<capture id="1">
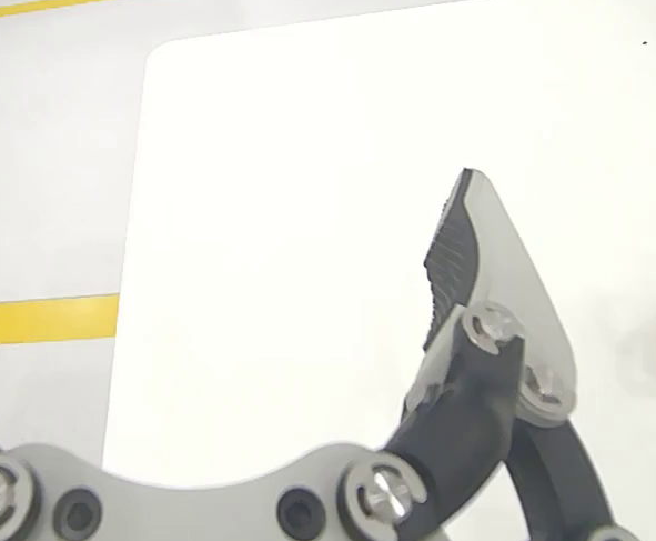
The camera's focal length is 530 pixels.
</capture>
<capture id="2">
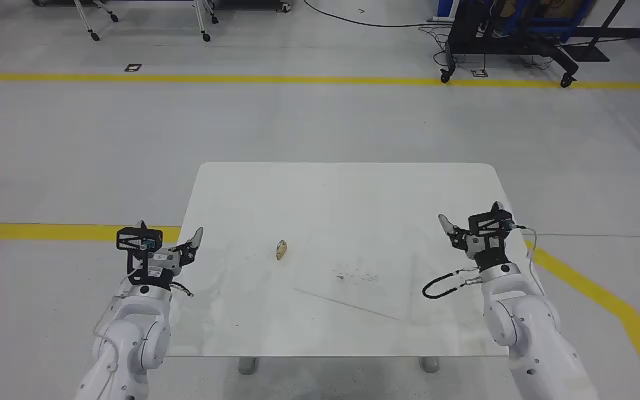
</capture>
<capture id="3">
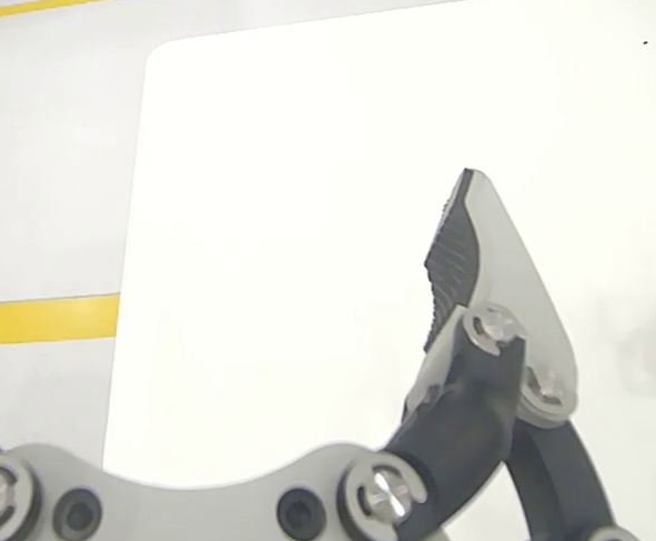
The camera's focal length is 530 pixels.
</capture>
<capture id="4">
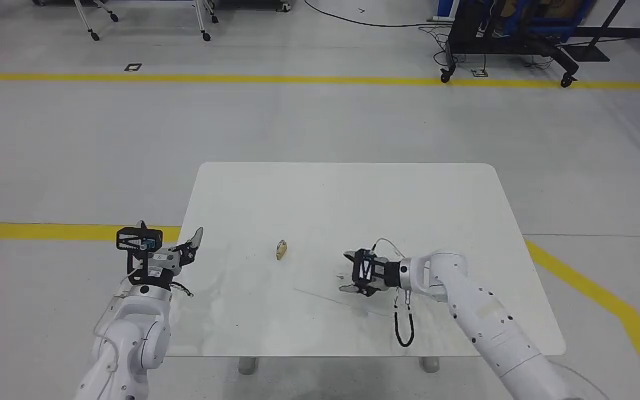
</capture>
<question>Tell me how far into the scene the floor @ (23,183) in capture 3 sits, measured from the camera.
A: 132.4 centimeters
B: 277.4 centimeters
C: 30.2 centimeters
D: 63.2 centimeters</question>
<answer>A</answer>
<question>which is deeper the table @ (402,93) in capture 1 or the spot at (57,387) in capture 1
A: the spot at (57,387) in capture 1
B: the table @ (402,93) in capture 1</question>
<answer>A</answer>
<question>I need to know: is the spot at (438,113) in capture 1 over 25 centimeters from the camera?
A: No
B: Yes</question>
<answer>B</answer>
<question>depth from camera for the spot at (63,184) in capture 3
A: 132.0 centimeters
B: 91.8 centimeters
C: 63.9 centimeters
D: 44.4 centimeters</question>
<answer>A</answer>
